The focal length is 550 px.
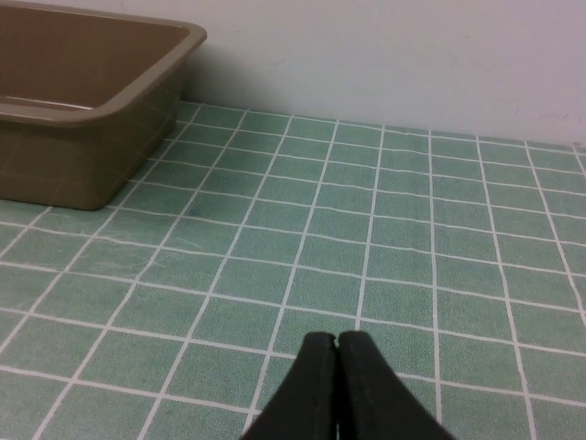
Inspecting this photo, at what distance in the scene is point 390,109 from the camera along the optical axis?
0.586 meters

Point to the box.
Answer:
(68, 110)

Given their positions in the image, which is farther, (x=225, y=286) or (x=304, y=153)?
(x=304, y=153)

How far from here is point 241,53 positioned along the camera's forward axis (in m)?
0.569

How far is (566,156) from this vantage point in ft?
1.858

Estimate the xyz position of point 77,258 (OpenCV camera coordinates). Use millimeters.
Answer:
(-143, 26, 373)

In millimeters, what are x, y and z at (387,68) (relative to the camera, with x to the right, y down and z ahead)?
(95, -153, 560)

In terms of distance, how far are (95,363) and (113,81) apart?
1.103 ft

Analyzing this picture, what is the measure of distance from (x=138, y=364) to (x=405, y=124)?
0.397 meters

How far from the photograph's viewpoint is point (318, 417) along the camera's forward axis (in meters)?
0.074

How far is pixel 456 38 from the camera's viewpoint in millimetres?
532

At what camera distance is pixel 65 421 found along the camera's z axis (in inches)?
10.84

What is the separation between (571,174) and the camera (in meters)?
0.536

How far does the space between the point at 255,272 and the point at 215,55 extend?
0.289m

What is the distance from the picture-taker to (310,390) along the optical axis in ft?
0.268

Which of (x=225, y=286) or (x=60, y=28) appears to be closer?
(x=225, y=286)

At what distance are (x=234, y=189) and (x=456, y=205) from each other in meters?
0.190

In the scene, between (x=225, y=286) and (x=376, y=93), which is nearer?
(x=225, y=286)
